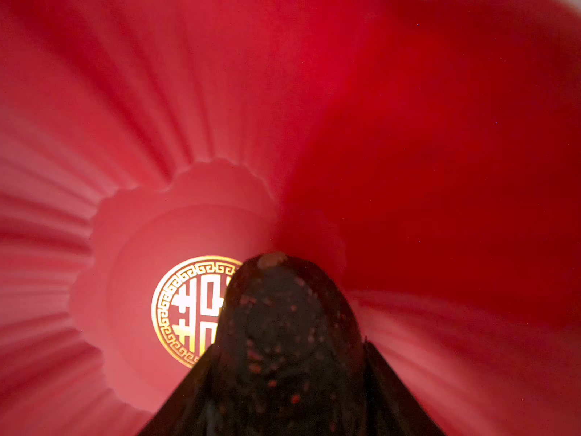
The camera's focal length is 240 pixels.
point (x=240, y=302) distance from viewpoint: 67 mm
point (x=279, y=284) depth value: 66 mm
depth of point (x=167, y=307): 113 mm
